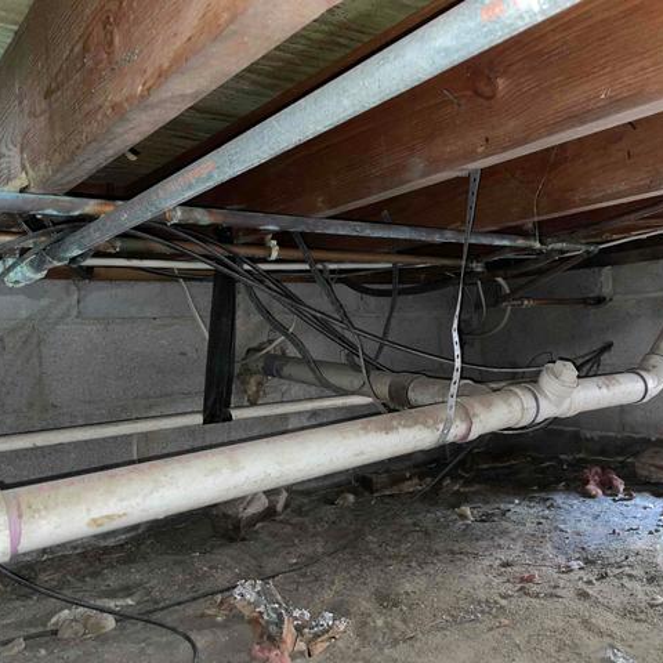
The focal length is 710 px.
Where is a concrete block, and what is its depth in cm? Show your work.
Position in the image: (120, 362)
Endpoints: (42, 365), (205, 358)
Size in the image = √((205 − 42)² + (365 − 358)²) = 163 px
Physical size ≈ 39.0 cm
Distance from the camera = focal length × physical size ÷ size in the image = 710 × 39.0 ÷ 163 = 169.9 cm
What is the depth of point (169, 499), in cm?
80.8
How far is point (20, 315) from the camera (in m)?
1.554
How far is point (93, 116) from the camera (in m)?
0.722
